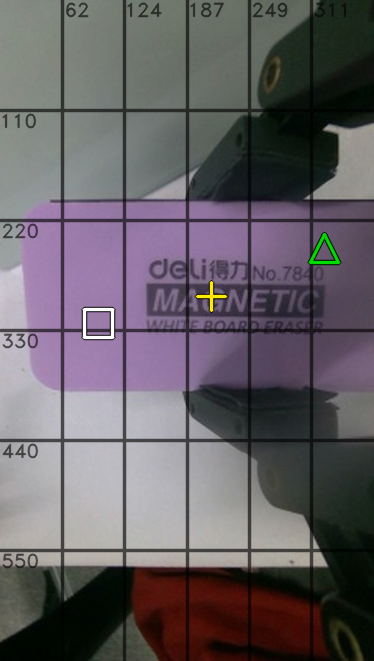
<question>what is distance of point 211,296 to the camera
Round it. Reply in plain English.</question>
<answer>From where the picture was taken, point 211,296 is about 3 inches away.</answer>
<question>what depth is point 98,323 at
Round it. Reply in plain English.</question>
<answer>The z-distance from the camera to point 98,323 is 3 inches.</answer>
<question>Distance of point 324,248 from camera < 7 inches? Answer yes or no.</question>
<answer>Yes</answer>
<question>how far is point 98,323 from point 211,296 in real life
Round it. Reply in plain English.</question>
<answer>Point 211,296 and point 98,323 are 1 inch apart.</answer>
